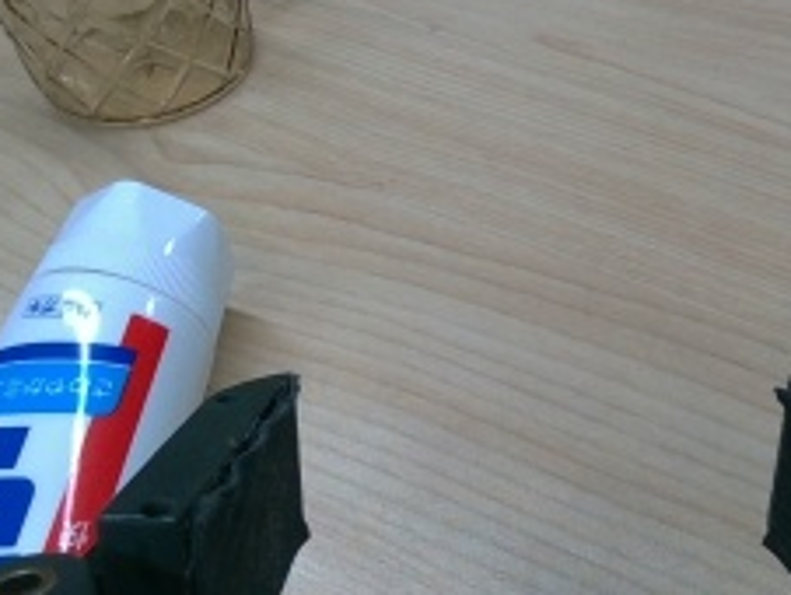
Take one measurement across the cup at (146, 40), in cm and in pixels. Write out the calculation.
Actual size ≈ 6.9 cm
Opposite edges: (12, 40), (253, 40)
Size in the image = 253 - 12 = 241 px
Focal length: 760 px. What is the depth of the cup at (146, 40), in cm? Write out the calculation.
Distance from the camera = focal length * actual size / size in the image = 760 * 6.9 / 241 = 21.8 cm
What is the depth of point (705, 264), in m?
0.195
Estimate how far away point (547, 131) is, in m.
0.228
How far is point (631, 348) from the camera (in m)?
0.180
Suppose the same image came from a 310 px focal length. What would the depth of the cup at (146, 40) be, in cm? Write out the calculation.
Distance from the camera = focal length * actual size / size in the image = 310 * 6.9 / 241 = 8.9 cm
